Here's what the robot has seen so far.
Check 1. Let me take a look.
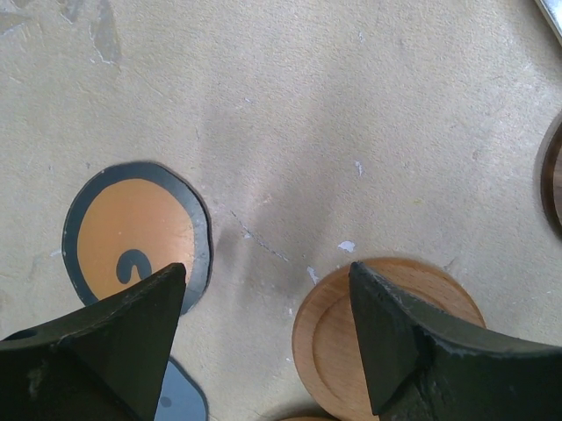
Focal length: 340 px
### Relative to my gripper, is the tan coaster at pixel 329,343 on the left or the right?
It's right for the tan coaster at pixel 329,343.

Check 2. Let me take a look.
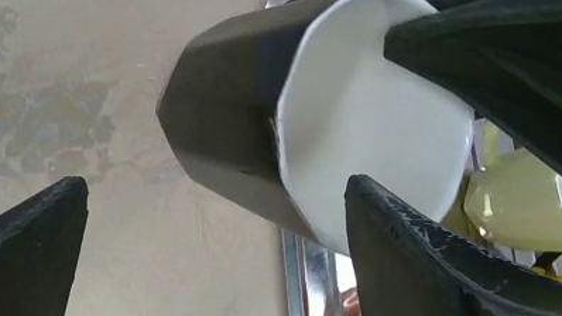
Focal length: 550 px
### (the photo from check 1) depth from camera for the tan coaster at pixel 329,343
Close to 6.5 in.

